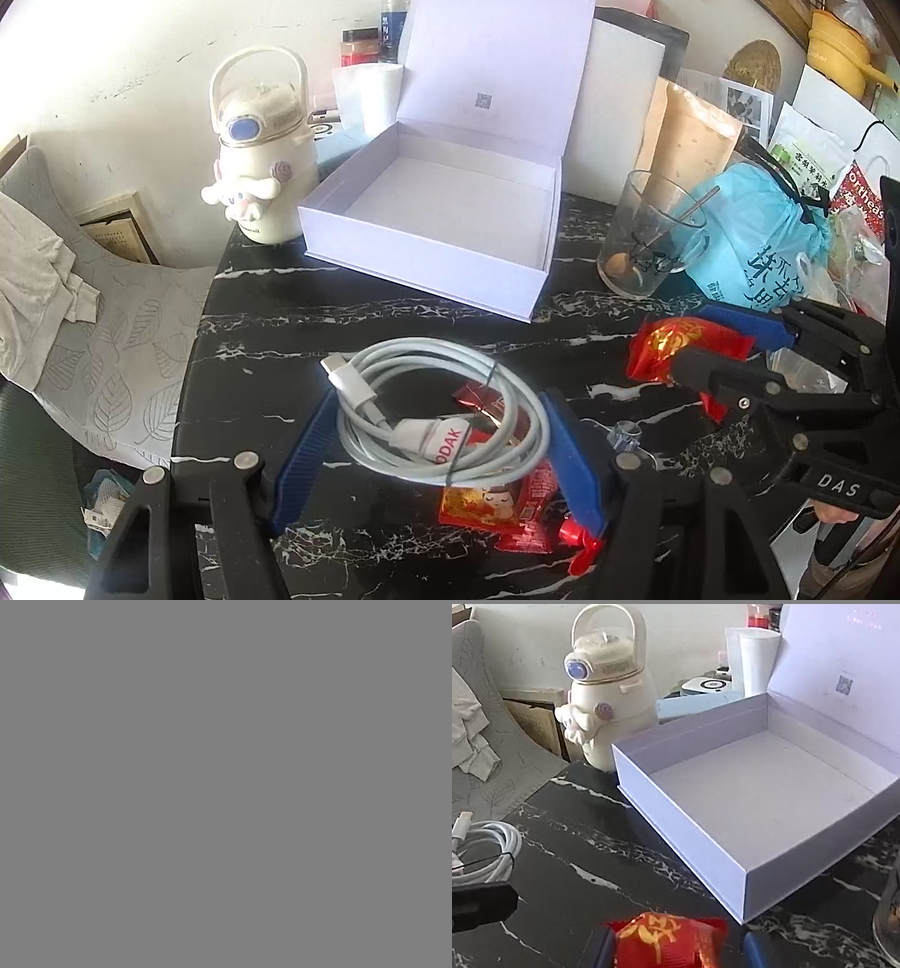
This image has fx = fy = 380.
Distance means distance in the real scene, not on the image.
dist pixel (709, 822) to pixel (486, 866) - 23.4 cm
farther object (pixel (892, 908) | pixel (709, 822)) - pixel (709, 822)
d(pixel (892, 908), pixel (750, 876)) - 9.9 cm
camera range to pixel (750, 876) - 24.0 cm
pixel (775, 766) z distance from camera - 42.9 cm
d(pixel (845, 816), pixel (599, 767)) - 28.7 cm
